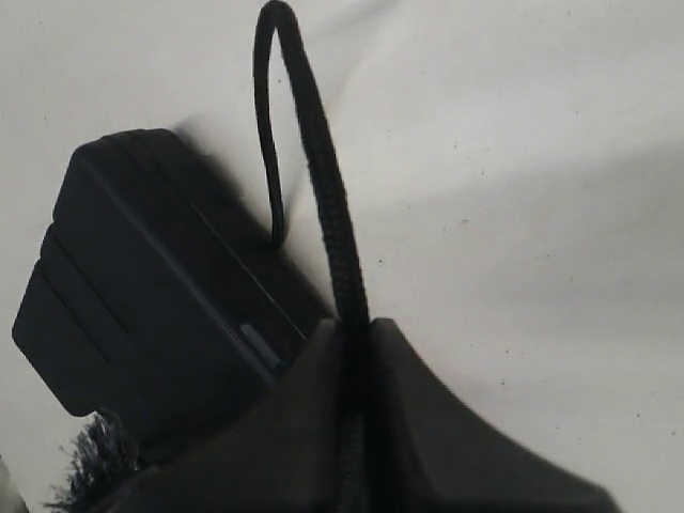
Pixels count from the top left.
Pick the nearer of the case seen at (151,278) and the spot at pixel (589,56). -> spot at pixel (589,56)
